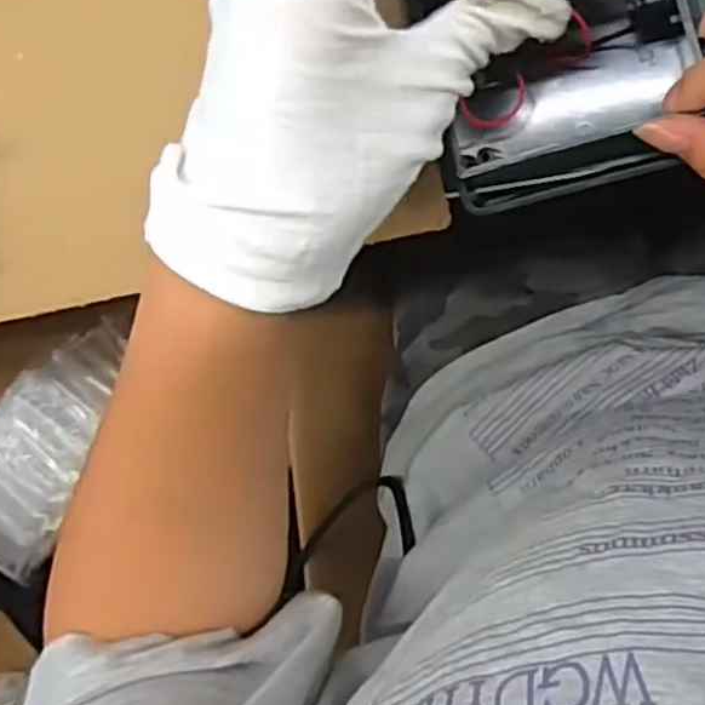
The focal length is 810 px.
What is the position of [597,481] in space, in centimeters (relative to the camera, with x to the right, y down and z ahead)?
(9.3, 4.8, 30.1)

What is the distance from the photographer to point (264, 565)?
0.361 metres

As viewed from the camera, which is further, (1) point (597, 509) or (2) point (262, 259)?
(1) point (597, 509)

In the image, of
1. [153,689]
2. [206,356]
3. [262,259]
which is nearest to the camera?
[262,259]

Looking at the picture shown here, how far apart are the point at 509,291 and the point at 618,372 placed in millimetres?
103

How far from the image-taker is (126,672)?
323mm

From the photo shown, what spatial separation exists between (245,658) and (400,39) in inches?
9.40

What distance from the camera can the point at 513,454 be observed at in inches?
17.04

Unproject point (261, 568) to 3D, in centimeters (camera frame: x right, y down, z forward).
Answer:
(-3.3, 8.4, 35.9)

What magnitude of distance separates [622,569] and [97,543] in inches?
7.56

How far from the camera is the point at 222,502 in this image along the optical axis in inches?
12.64

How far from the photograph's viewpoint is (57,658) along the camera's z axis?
33.8 cm

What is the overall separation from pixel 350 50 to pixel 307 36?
0.012 metres

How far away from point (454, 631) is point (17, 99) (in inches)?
10.76

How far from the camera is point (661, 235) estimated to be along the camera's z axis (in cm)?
50.1

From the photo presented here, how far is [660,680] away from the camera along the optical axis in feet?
0.707

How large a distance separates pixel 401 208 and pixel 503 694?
0.162 m

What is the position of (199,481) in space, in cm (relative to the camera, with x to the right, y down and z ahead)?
(-5.0, 4.2, 31.0)

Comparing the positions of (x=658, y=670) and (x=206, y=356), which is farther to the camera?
(x=206, y=356)

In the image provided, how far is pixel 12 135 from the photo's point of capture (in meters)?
0.364

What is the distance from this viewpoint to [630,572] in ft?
0.794

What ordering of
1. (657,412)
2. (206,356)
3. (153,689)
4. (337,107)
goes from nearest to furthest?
(337,107), (206,356), (153,689), (657,412)

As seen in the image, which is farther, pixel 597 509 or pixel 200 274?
pixel 597 509
